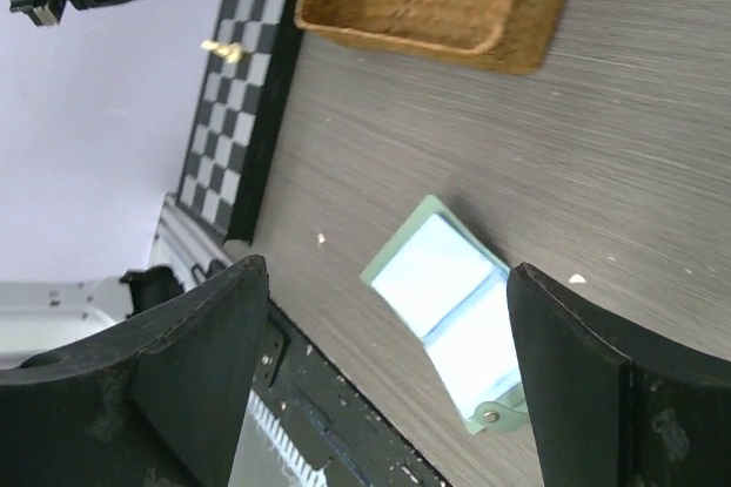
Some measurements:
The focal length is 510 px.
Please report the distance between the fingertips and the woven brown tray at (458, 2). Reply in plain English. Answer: Right now, the woven brown tray at (458, 2) is 0.342 m from the gripper tips.
